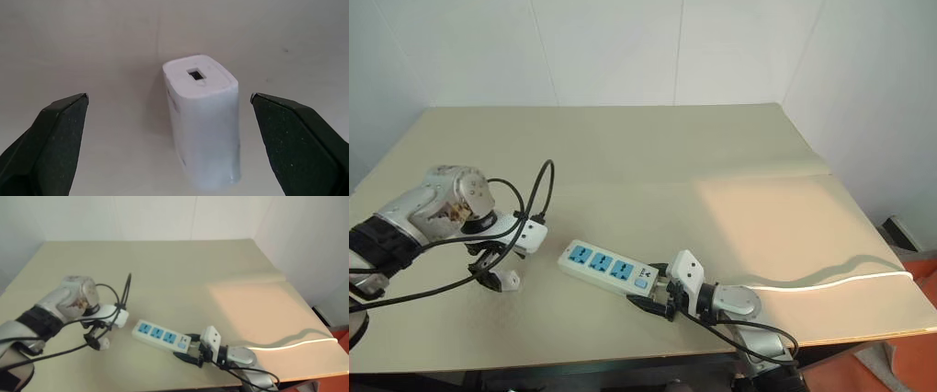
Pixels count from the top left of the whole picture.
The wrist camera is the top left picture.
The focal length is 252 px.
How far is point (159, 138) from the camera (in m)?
0.128
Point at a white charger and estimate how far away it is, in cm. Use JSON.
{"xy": [202, 121], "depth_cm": 9.1}
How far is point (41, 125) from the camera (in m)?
0.070
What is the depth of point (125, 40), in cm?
10.5
